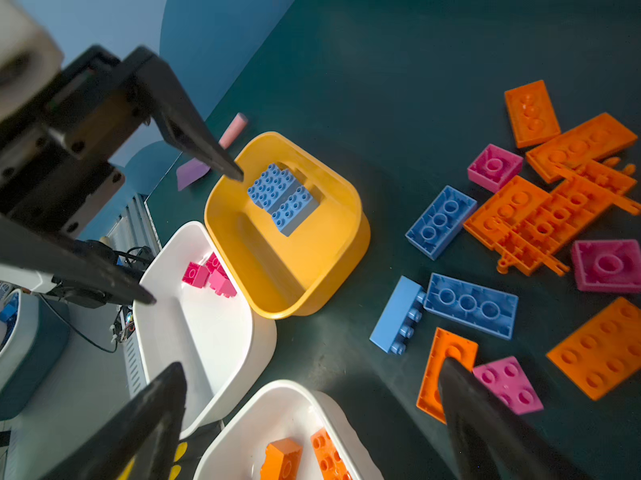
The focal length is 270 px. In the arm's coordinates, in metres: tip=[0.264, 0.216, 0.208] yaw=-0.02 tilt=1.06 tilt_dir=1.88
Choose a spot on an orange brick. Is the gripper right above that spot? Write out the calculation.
Orange brick: at (621, 339)
Going straight down, the gripper lands at: (411, 376)
Error right in the picture ≈ 0.143 m
Error up in the picture ≈ 0.019 m
Picture right, in the arm's axes = (cos(yaw), sin(yaw)) = (cos(-0.02), sin(-0.02)) = (1.000, -0.020)
Picture up, in the arm's axes = (-sin(yaw), cos(yaw)) = (0.020, 1.000)
Move = error right * picture right + error up * picture up = 0.143 * (1.000, -0.020) + 0.019 * (0.020, 1.000) = (0.143, 0.016) m
New position = tip + move = (0.264, 0.216) + (0.143, 0.016) = (0.407, 0.232) m
Distance to move = sqrt(0.143^2 + 0.016^2) = 0.144 m
Lined up (within 0.02 m)? 0.144 >= 0.02, so no
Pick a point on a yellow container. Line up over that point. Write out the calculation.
Yellow container: at (289, 272)
Going straight down, the gripper lands at: (411, 376)
Error right in the picture ≈ -0.134 m
Error up in the picture ≈ 0.115 m
Picture right, in the arm's axes = (cos(yaw), sin(yaw)) = (cos(-0.02), sin(-0.02)) = (1.000, -0.020)
Picture up, in the arm's axes = (-sin(yaw), cos(yaw)) = (0.020, 1.000)
Move = error right * picture right + error up * picture up = -0.134 * (1.000, -0.020) + 0.115 * (0.020, 1.000) = (-0.132, 0.118) m
New position = tip + move = (0.264, 0.216) + (-0.132, 0.118) = (0.132, 0.334) m
Distance to move = sqrt((-0.132)^2 + 0.118^2) = 0.177 m
Lined up before moving (within 0.02 m)? 0.177 >= 0.02, so no
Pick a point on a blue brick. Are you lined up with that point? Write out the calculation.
Blue brick: at (436, 227)
Going straight down, the gripper lands at: (411, 376)
Error right in the picture ≈ 0.051 m
Error up in the picture ≈ 0.120 m
Picture right, in the arm's axes = (cos(yaw), sin(yaw)) = (cos(-0.02), sin(-0.02)) = (1.000, -0.020)
Picture up, in the arm's axes = (-sin(yaw), cos(yaw)) = (0.020, 1.000)
Move = error right * picture right + error up * picture up = 0.051 * (1.000, -0.020) + 0.120 * (0.020, 1.000) = (0.053, 0.119) m
New position = tip + move = (0.264, 0.216) + (0.053, 0.119) = (0.317, 0.335) m
Distance to move = sqrt(0.053^2 + 0.119^2) = 0.130 m
Lined up (within 0.02 m)? 0.130 >= 0.02, so no
